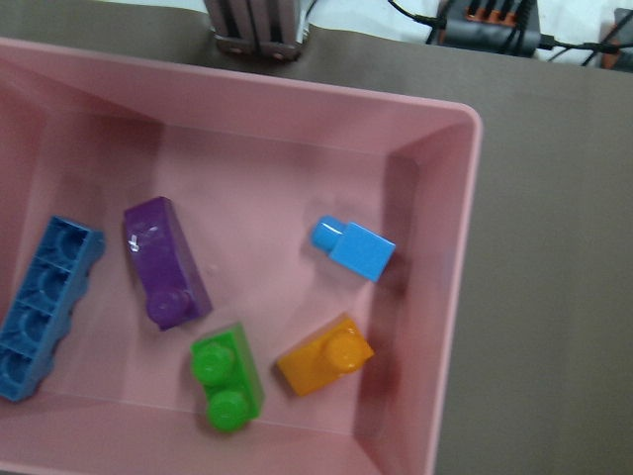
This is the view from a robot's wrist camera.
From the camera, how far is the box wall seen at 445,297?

26.7 cm

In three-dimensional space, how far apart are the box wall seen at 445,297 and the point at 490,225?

12.4 cm

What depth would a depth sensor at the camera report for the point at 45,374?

34.6 cm

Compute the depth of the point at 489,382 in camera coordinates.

35.7 cm

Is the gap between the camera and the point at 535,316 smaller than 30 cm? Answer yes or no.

no

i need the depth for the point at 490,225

36.5 cm

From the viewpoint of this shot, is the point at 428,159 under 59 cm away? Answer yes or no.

yes

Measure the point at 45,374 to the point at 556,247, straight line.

40.9 cm

